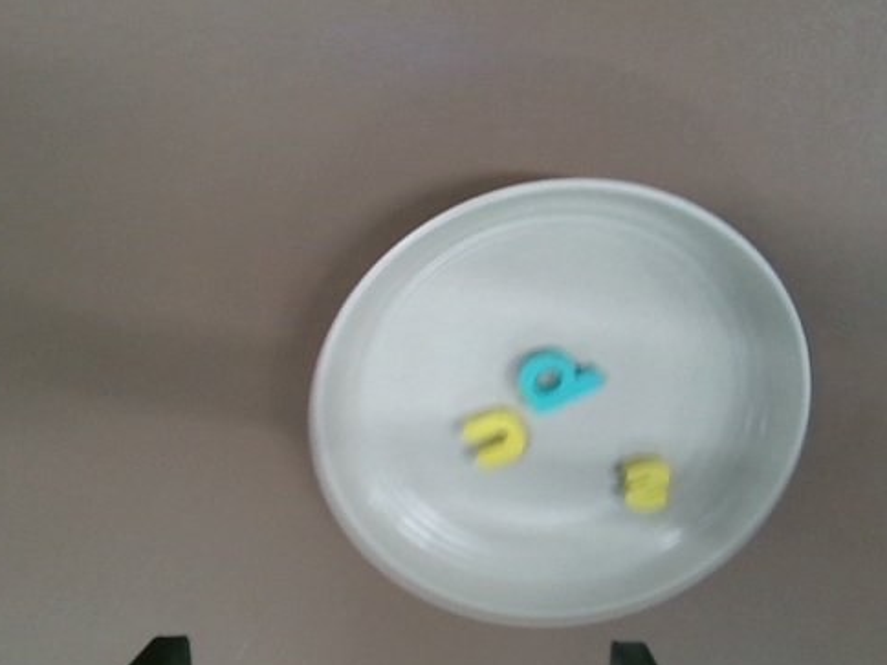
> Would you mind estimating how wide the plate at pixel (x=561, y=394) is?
Looks like 19.7 cm.
